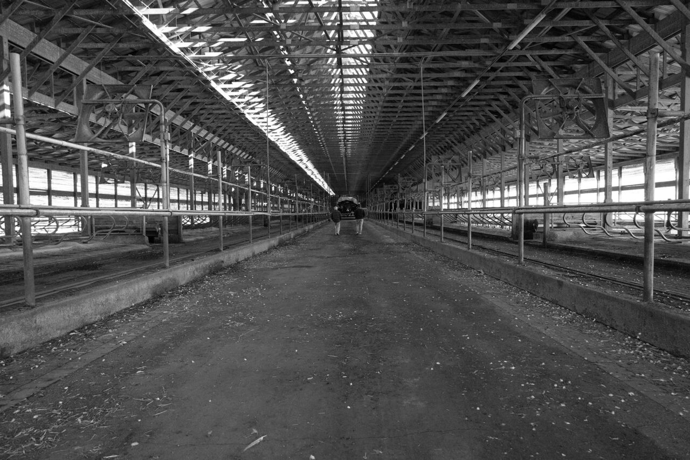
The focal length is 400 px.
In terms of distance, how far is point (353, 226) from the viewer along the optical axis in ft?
112

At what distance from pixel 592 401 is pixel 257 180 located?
18056 millimetres

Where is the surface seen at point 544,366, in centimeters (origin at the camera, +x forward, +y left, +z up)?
(274, -136, -93)

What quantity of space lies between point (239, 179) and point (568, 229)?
760 inches

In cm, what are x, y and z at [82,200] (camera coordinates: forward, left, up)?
(1143, 747, 85)

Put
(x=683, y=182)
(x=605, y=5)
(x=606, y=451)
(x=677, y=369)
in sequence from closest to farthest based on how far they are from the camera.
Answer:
(x=606, y=451)
(x=677, y=369)
(x=683, y=182)
(x=605, y=5)

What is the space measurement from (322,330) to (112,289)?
7.94ft

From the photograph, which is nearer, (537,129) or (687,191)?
(537,129)

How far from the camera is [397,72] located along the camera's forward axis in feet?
57.9

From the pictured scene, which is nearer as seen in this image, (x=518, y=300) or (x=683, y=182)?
(x=518, y=300)

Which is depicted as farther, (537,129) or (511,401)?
(537,129)

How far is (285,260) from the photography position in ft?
30.9

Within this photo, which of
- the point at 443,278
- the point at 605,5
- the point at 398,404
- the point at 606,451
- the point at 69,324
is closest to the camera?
the point at 606,451

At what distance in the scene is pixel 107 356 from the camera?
119 inches

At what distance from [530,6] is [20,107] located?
11.1m

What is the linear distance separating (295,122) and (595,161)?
29020mm

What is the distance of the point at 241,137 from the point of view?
28.6 metres

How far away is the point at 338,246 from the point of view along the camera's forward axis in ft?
43.6

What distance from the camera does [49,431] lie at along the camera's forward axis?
1.97m

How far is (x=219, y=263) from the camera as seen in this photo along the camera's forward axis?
779 centimetres

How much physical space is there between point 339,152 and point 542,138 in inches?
1186

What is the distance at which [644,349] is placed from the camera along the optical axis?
3.01m

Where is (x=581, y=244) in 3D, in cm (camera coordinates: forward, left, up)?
(1030, -609, -36)
